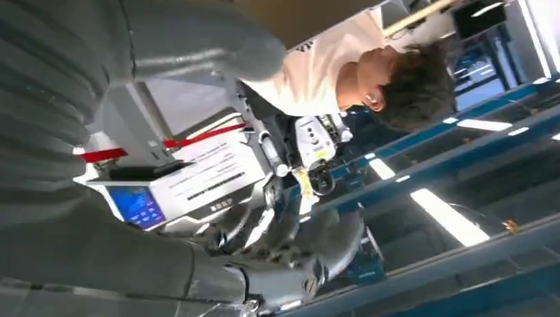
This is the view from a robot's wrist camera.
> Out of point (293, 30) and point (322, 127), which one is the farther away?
point (322, 127)
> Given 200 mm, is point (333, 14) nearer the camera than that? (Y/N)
N
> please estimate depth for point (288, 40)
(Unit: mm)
334 mm
